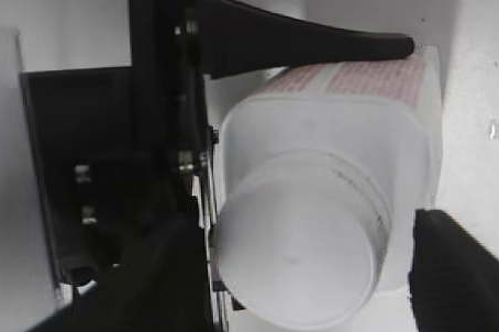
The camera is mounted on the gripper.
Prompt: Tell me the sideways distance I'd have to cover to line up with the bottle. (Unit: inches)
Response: 0.2 in to the right.

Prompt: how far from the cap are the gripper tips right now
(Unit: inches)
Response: 0.5 in.

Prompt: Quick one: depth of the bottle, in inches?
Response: 4.6 in.

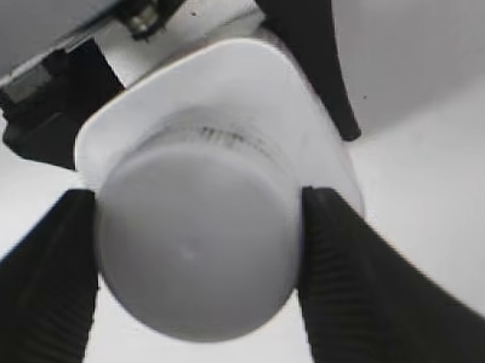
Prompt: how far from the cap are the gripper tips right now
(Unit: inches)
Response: 0.9 in.

